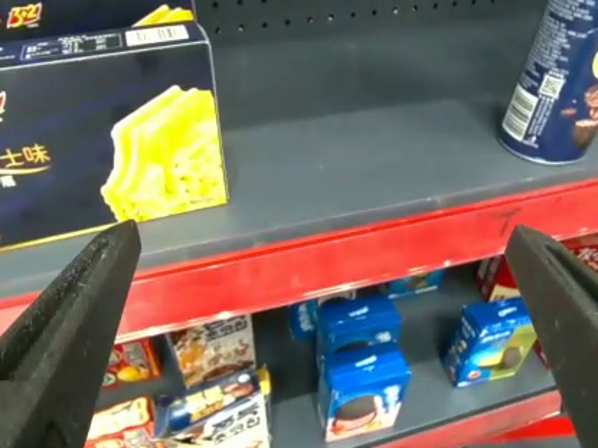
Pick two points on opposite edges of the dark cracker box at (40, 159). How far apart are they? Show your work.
True size ≈ 10.6 cm
Edge pixels: (26, 42), (50, 239)
Size in the image = √((50 − 26)² + (239 − 42)²) = 198 px
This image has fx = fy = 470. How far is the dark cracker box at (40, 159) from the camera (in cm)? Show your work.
Depth = focal length × true size / size in the image = 470 × 10.6 / 198 = 25.2 cm
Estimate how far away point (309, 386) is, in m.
0.648
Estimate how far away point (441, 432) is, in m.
0.614
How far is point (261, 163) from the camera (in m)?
0.335
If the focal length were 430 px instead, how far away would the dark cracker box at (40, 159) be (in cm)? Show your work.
Depth = focal length × true size / size in the image = 430 × 10.6 / 198 = 23.0 cm
